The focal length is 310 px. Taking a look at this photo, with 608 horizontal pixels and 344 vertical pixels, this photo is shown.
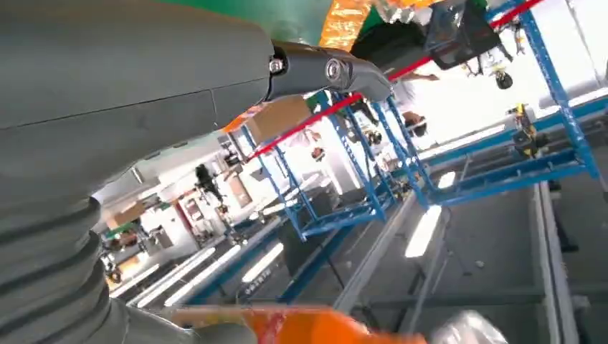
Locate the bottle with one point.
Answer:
(315, 331)

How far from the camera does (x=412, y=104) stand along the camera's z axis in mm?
3233

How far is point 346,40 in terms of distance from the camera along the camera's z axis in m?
0.510

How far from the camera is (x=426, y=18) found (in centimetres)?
81.8
